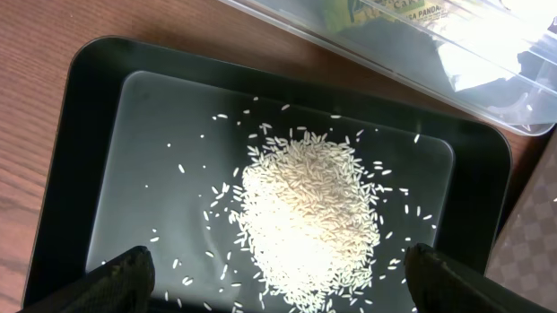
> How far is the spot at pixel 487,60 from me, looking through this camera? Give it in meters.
0.187 m
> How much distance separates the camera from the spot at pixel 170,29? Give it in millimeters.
207 mm
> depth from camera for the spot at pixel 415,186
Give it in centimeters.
21.7 cm
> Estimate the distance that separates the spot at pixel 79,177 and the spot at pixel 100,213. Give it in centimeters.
3.5 cm
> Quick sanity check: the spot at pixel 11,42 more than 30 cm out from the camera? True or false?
false
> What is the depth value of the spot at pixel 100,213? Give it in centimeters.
20.7 cm
